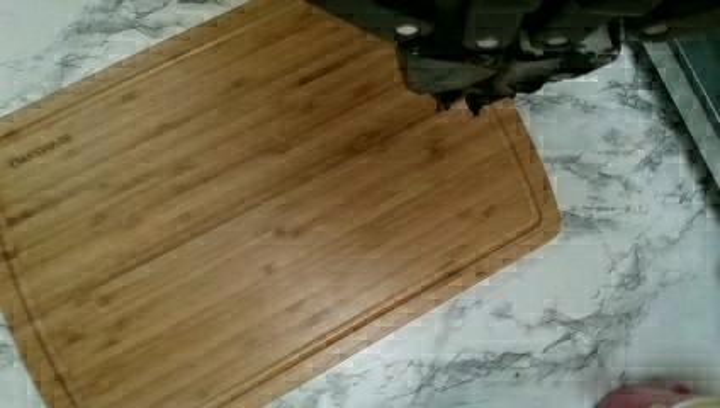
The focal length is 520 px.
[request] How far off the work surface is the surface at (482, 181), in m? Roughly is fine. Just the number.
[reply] 0.02
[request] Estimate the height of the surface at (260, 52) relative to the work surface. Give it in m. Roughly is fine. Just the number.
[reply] 0.02
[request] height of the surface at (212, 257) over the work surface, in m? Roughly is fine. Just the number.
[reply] 0.02
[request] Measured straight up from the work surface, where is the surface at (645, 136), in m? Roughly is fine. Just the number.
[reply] 0.00
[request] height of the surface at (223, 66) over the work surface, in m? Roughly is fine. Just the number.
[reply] 0.02
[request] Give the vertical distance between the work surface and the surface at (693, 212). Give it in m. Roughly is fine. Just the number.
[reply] 0.00
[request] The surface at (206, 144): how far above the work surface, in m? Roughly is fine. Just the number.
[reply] 0.02
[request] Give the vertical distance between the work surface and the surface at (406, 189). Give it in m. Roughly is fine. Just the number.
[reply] 0.02
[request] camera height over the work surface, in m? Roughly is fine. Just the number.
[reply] 0.43
